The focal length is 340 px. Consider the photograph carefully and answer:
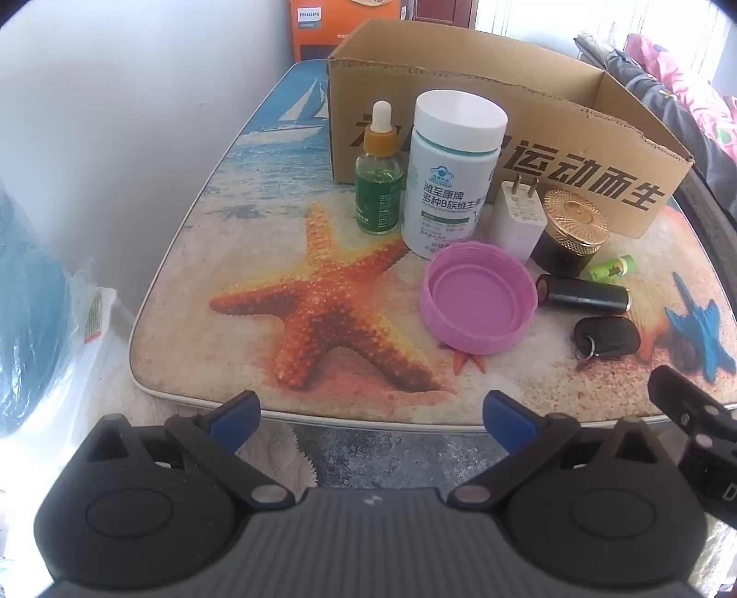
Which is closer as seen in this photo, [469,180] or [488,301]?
[469,180]

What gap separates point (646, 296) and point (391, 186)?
239 mm

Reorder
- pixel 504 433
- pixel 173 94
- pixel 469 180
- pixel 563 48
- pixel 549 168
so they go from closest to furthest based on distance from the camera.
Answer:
pixel 504 433
pixel 469 180
pixel 549 168
pixel 173 94
pixel 563 48

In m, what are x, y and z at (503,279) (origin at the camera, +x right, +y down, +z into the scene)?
(0.089, -0.023, 0.219)

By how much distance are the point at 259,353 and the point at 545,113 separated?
0.819ft

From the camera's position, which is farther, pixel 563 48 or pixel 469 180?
pixel 563 48

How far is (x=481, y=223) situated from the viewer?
26.0 centimetres

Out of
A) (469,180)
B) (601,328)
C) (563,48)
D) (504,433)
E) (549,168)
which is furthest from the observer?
(563,48)

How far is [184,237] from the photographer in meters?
0.250

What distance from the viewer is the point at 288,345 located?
7.95 inches

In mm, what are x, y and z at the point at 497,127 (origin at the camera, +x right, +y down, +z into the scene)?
(65, -97, 150)

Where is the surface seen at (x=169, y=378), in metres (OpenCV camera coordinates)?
(-0.127, 0.041, 0.187)

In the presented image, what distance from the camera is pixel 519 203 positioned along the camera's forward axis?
0.206 metres

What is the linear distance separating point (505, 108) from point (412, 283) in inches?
5.59

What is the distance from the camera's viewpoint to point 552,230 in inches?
8.30

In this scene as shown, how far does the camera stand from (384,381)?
192 mm

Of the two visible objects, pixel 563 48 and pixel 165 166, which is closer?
pixel 165 166

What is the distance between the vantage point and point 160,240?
79.0 cm

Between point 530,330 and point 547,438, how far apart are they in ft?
0.492

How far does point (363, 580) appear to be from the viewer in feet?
0.130

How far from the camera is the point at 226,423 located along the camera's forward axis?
0.100 meters

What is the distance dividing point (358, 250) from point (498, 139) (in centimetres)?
12.3

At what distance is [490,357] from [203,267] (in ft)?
0.686
